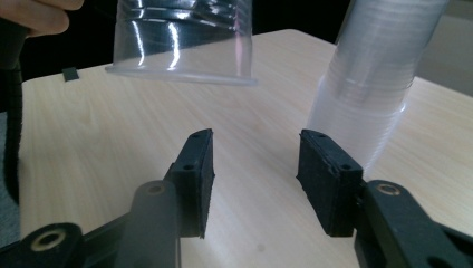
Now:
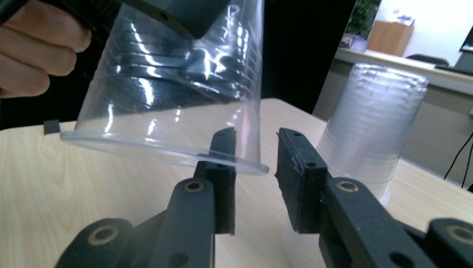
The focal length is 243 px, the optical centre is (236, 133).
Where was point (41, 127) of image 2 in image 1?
[61, 75]
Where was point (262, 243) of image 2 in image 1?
[279, 164]
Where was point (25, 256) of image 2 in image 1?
[70, 179]
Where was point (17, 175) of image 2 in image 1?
[49, 118]
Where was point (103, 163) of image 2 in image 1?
[123, 103]
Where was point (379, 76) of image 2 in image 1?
out of view
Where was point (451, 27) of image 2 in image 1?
out of view
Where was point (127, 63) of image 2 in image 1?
moved
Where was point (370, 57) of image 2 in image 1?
out of view
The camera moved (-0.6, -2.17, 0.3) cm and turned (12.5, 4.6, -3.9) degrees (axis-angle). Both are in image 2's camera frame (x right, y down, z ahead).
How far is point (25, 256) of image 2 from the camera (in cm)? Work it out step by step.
Match in image 1: (70, 179)
Lens distortion: small
Corrected for the turn = (70, 179) rotated by (-12.5, -4.6, 3.9) degrees = (22, 228)
Parallax in y = 228 - 256 = -28 px
Pixels from centre = 228 - 133 = 95 px
Depth = (focal length * move down - pixels from centre * move ahead) / parallax = (243 * (-2.17) - 95 * 0.3) / (-28) = (-527.31 - 28.5) / (-28) = -555.81 / (-28) = 19.9 cm
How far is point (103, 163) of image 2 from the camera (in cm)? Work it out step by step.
Match in image 1: (123, 103)
Lens distortion: small
Corrected for the turn = (123, 103) rotated by (-12.5, -4.6, 3.9) degrees = (100, 147)
Parallax in y = 147 - 163 = -16 px
Pixels from centre = 147 - 133 = 14 px
Depth = (focal length * move down - pixels from centre * move ahead) / parallax = (243 * (-2.17) - 14 * 0.3) / (-16) = (-527.31 - 4.2) / (-16) = -531.51 / (-16) = 33.2 cm
